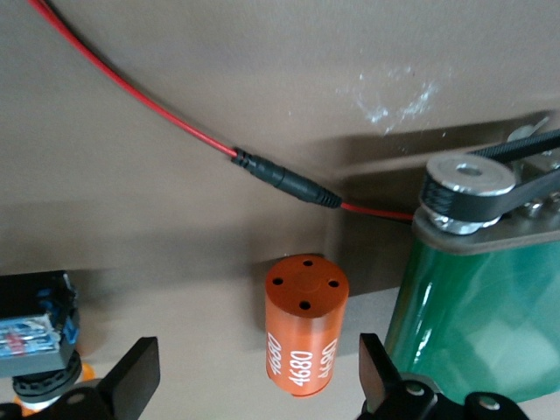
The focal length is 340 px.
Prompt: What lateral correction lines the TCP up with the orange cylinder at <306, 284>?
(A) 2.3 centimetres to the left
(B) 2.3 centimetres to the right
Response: (B) 2.3 centimetres to the right

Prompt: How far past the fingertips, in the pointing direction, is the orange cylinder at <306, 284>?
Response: 1.8 centimetres.

